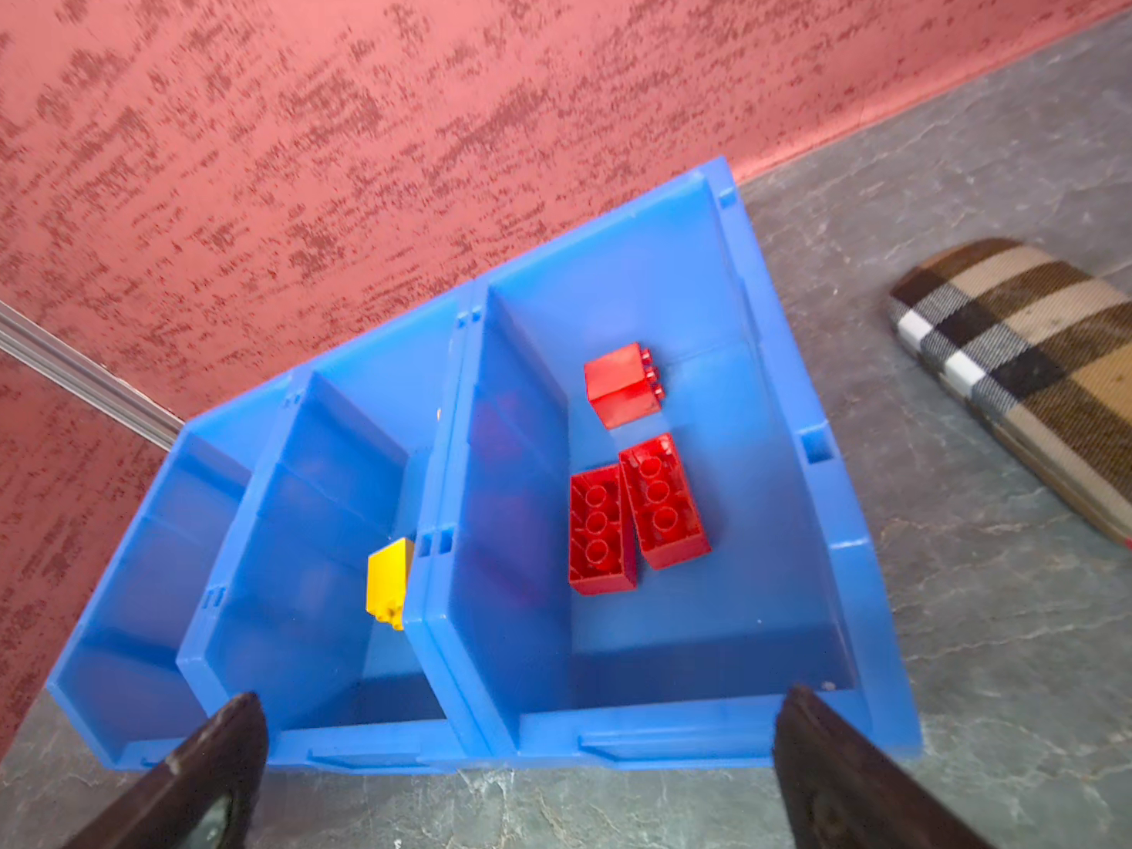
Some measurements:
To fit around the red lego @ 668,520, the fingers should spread 3.2 cm.
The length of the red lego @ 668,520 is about 6.7 cm.
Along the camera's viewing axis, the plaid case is 19.3 cm out.
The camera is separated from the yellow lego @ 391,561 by 34.2 cm.
